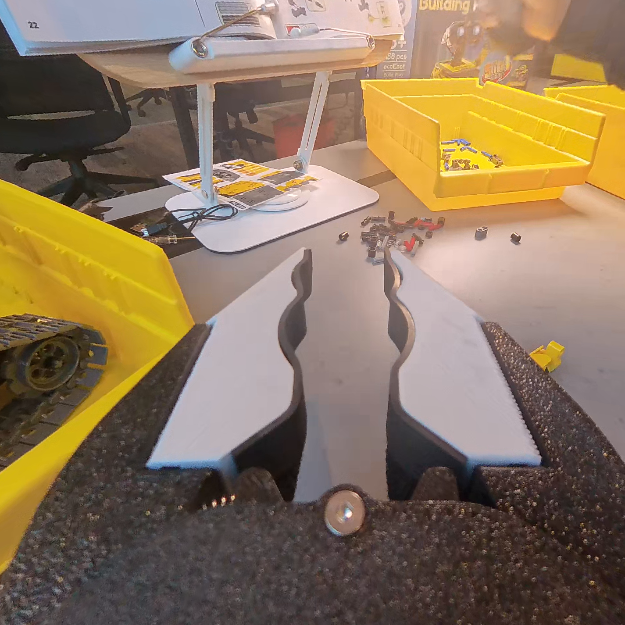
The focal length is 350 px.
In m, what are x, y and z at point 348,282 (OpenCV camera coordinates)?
(0.035, -0.028, 0.311)

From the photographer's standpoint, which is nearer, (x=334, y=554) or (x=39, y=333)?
(x=334, y=554)

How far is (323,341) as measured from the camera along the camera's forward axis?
0.260 metres

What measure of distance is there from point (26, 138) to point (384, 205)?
5.922ft

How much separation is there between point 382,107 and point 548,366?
1.366 ft

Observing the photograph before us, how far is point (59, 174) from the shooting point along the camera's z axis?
7.751 ft

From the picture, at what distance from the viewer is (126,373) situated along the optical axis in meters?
0.243

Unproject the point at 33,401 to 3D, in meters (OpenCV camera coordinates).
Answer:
(-0.154, 0.048, 0.225)

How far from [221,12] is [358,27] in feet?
0.535

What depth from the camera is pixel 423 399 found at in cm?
7.3

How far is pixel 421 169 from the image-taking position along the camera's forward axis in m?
0.394

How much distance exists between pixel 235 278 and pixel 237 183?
0.679 feet

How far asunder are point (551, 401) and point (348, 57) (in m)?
0.390

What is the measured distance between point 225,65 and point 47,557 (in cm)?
31.6

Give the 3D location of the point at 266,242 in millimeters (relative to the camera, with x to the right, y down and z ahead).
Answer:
(-43, -73, 365)

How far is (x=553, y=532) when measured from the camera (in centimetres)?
5.2

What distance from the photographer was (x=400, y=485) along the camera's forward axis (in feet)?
0.594

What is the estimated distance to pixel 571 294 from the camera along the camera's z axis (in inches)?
11.03

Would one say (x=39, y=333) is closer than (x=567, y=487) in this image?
No

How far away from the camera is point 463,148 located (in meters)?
0.564
